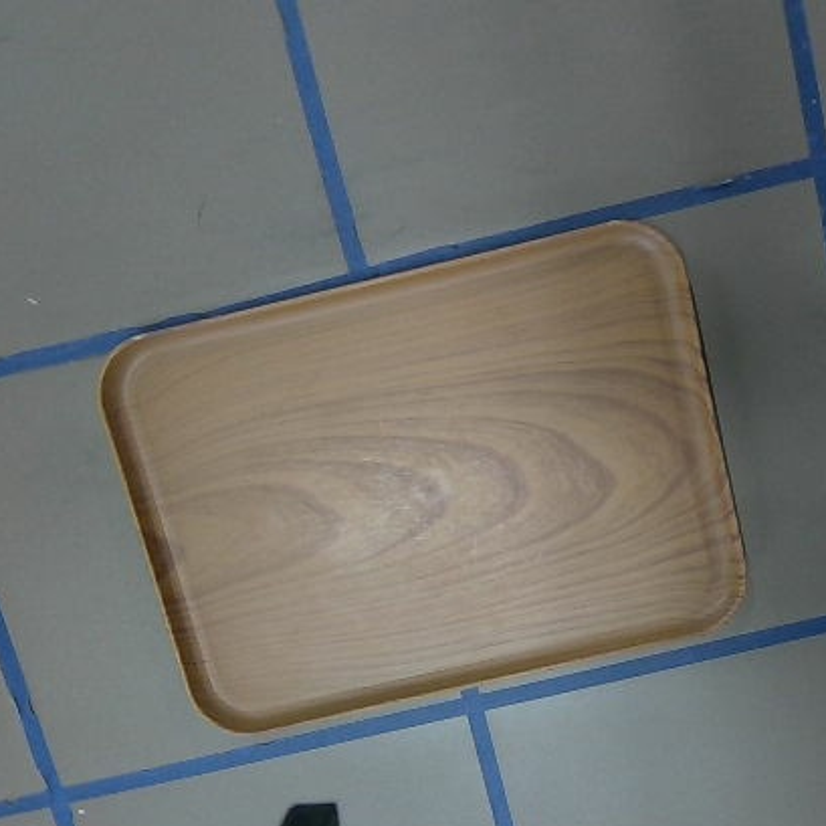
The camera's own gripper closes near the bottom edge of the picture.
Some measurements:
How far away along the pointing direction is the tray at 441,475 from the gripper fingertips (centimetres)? 34.0
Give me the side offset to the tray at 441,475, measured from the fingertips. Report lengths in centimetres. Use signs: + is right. -6.9
